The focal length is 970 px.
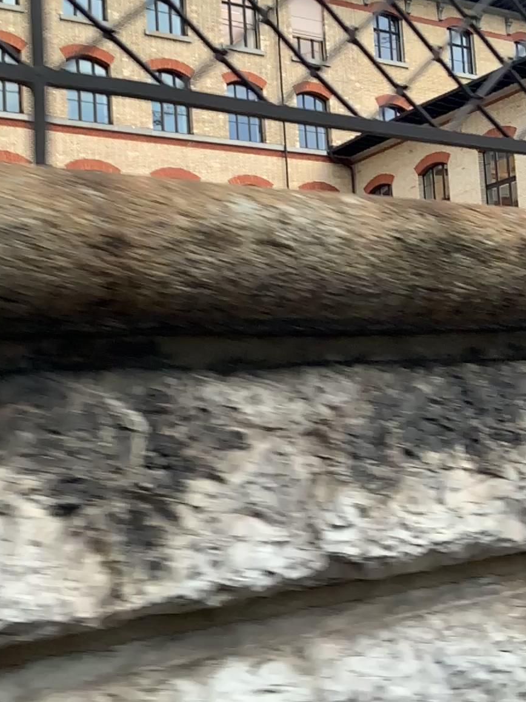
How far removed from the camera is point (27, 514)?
118 cm

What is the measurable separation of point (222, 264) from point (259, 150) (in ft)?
1.03

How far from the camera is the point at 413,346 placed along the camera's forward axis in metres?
1.63

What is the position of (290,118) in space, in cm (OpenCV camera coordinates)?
(5, -38, 157)

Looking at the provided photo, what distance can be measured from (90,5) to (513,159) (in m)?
0.85

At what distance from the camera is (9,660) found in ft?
4.09

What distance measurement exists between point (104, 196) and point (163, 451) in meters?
0.35

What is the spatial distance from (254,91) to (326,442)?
22.4 inches

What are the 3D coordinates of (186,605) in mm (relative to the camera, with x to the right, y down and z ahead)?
(-106, 350, 1360)

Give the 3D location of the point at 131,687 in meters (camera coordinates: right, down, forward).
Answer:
(-0.17, 0.43, 1.27)

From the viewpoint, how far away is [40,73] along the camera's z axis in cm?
135

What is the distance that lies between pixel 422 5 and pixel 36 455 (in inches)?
43.9

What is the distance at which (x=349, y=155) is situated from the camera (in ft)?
5.32

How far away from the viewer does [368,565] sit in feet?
4.81

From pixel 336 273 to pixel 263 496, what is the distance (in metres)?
0.33

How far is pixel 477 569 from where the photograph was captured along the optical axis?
1.67m

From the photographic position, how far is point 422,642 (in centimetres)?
150

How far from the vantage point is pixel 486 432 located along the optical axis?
1.61 m
